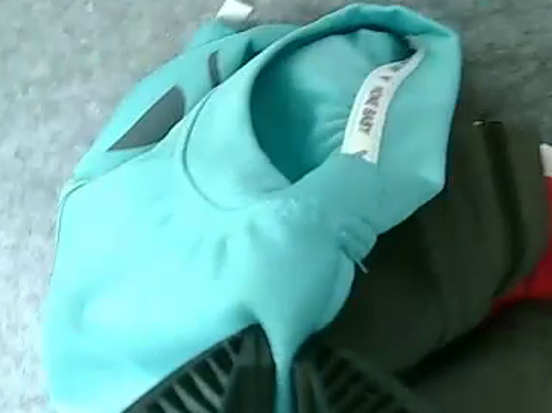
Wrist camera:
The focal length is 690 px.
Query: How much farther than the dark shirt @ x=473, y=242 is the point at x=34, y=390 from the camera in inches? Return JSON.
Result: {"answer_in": 7.0}
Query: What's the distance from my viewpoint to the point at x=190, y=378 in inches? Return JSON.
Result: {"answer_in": 4.5}
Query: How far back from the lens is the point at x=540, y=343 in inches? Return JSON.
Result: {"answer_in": 9.0}
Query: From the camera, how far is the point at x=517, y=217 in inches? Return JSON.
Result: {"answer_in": 8.3}
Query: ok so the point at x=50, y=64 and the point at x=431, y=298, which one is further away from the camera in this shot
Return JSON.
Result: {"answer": "point at x=50, y=64"}
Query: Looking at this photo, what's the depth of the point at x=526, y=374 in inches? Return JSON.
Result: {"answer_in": 8.8}
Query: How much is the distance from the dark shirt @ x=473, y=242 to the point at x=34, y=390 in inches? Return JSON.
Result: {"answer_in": 10.9}
